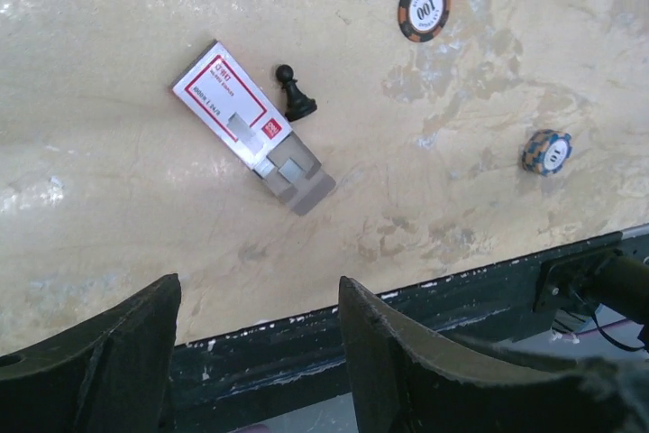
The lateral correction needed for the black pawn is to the right.
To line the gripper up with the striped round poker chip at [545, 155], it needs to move 0.240 m right.
